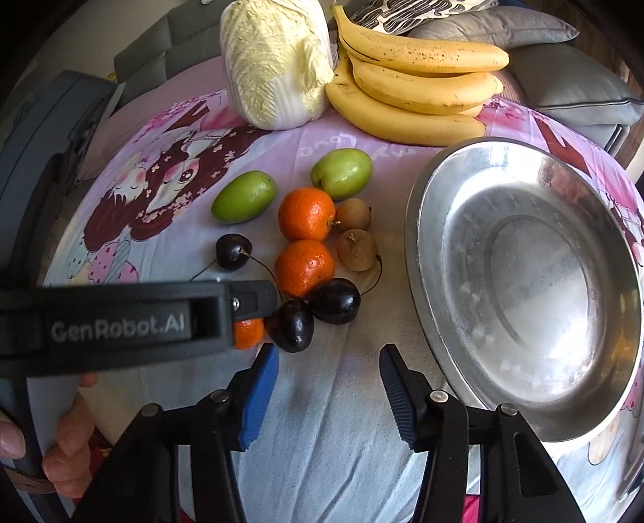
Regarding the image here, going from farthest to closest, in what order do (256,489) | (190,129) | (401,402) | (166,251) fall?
(190,129)
(166,251)
(256,489)
(401,402)

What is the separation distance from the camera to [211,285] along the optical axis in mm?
66

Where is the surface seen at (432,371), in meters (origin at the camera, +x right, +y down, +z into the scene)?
(0.059, 0.049, 0.122)

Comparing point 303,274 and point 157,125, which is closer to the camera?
point 303,274

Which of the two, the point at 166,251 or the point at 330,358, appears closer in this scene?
the point at 330,358

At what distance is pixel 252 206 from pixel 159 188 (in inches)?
7.08

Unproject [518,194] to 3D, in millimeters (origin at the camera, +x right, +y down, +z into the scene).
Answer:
(164, -76, 154)

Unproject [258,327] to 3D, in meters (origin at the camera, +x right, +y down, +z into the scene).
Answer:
(-0.038, 0.024, 0.133)

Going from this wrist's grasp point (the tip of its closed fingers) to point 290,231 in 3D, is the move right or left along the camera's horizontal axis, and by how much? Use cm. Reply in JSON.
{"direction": "left", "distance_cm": 2.3}

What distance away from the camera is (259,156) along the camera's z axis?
0.711 feet

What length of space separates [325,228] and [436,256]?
0.07 m

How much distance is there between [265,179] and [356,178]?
6.9 centimetres

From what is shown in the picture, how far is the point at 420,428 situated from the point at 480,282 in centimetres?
11.1

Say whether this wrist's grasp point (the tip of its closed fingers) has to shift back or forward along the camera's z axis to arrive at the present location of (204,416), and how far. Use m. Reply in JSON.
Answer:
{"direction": "back", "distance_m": 0.067}

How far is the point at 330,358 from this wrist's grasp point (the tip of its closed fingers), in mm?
8

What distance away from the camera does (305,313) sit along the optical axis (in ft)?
0.44

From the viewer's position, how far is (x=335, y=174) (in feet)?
0.51

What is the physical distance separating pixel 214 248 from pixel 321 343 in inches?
4.51

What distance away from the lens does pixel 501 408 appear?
63 mm

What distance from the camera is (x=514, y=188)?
155mm

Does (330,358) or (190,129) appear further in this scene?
(190,129)

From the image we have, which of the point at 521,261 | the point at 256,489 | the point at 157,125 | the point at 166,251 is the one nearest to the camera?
the point at 256,489

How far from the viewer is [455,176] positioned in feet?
0.48

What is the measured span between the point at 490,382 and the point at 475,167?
154 millimetres

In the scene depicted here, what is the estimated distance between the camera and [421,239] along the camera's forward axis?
125 mm

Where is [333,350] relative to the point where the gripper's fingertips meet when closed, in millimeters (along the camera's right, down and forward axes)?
(3, 1, 7)

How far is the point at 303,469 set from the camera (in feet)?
0.36
